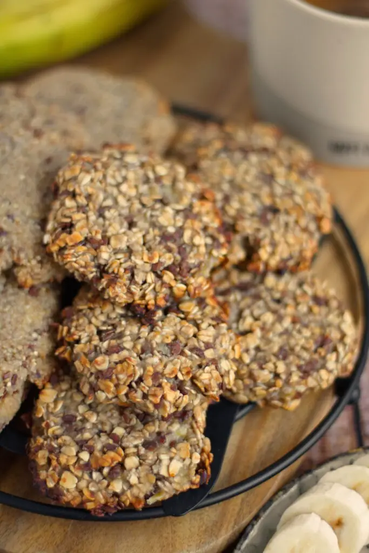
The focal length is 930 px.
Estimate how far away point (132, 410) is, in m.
0.36
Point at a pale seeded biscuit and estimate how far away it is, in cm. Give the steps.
Pixel: (134, 226)
Edges: (56, 184), (214, 266)
Span in the image = sqrt((214 - 56)^2 + (266 - 184)^2) = 178 px
Actual span: about 7.0 cm
Depth = focal length * actual span / span in the image = 930 * 7.0 / 178 = 36.6 cm
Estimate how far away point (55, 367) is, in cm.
37.1
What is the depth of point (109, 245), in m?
0.36
